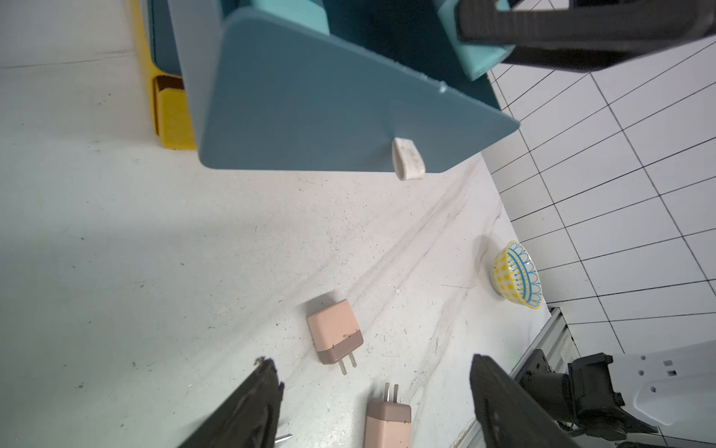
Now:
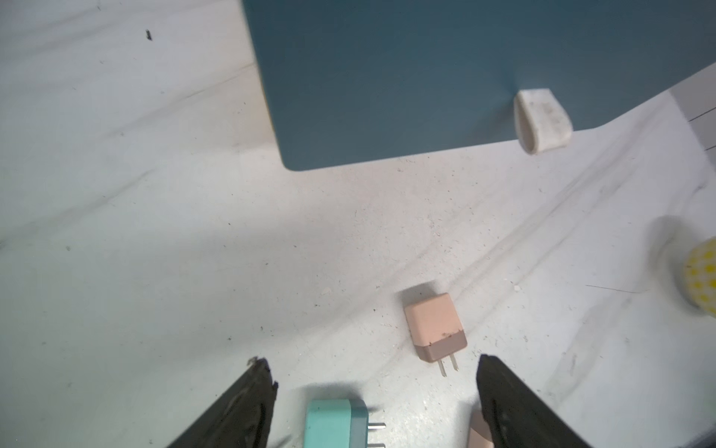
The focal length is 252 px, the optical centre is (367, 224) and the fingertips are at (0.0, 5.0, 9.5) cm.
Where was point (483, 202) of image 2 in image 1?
[371, 222]
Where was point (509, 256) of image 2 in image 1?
[392, 266]
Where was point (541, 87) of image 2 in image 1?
[407, 138]
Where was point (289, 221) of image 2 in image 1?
[177, 236]
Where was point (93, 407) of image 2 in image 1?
out of view
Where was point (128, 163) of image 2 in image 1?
out of view
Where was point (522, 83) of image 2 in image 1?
[395, 132]
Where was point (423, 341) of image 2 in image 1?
[326, 345]
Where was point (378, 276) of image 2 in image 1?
[280, 290]
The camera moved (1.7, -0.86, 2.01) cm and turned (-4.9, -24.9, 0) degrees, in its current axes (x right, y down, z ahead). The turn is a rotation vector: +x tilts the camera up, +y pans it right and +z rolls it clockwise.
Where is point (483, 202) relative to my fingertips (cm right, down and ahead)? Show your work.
In image 1: (371, 222)
Lens distortion: small
Without the rotation = (371, 222) rotated by (4.9, 24.9, 0) degrees = (489, 199)
Shift in x = 489 - 483 = 6 px, too small to triangulate
Estimated depth ≈ 28.9 cm
Right of the camera ≈ 13.2 cm
Down from the camera ≈ -2.3 cm
Offset = (right, down, depth) - fingertips = (13.2, -2.3, 28.9) - (0.0, 5.0, 9.5) = (13.2, -7.3, 19.4) cm
Would closing now pinch that exact spot? no
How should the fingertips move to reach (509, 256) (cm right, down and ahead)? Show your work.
In image 1: (392, 266)
Lens distortion: small
Without the rotation = (392, 266) rotated by (4.9, 24.9, 0) degrees = (515, 249)
Shift in y = 249 - 256 = -7 px, too small to triangulate
Estimated depth ≈ 27.9 cm
Right of the camera ≈ 15.7 cm
Down from the camera ≈ 3.3 cm
Offset = (right, down, depth) - fingertips = (15.7, 3.3, 27.9) - (0.0, 5.0, 9.5) = (15.7, -1.7, 18.4) cm
Would closing now pinch that exact spot? no
